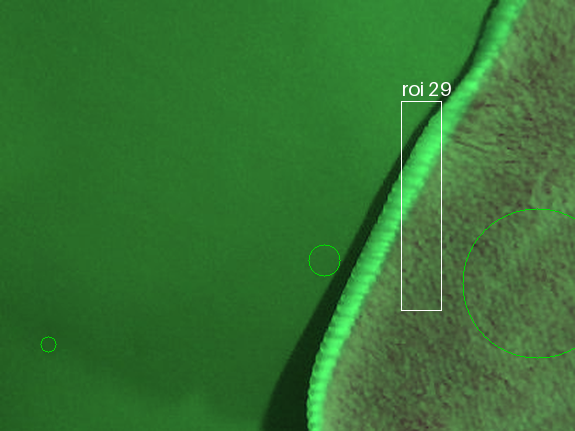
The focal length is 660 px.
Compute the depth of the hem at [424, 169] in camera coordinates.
roughly 6.5 inches
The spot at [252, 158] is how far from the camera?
roughly 6.6 inches
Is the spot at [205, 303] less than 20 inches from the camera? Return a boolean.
true
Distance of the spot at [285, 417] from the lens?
roughly 6.8 inches
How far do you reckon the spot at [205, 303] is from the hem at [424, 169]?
roughly 2.6 inches
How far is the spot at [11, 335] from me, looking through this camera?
roughly 6.8 inches
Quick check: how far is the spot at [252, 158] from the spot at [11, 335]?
roughly 3.1 inches
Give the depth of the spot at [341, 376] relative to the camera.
roughly 6.7 inches
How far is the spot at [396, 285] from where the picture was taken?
roughly 6.6 inches
